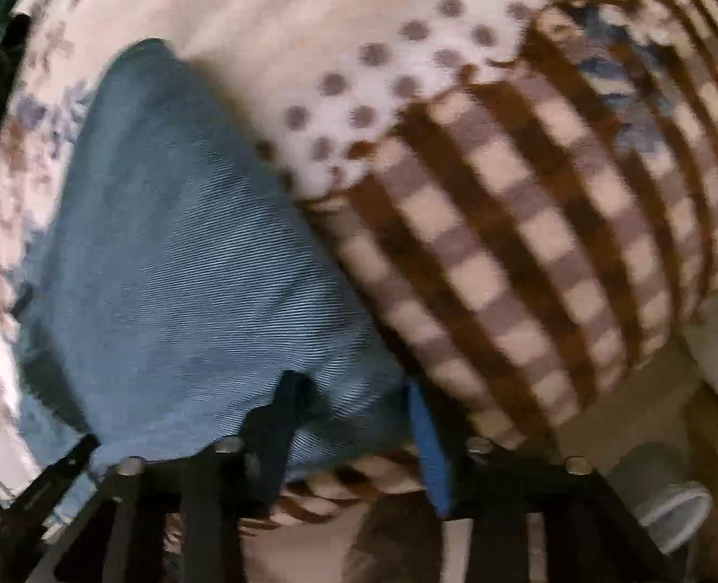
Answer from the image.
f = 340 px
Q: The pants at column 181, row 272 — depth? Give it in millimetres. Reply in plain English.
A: 109 mm from the camera.
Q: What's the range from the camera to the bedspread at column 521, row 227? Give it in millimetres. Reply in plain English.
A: 103 mm or so.
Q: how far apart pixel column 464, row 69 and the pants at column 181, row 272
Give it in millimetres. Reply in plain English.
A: Just about 124 mm.
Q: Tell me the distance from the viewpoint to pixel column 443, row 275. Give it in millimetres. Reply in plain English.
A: Close to 112 mm.
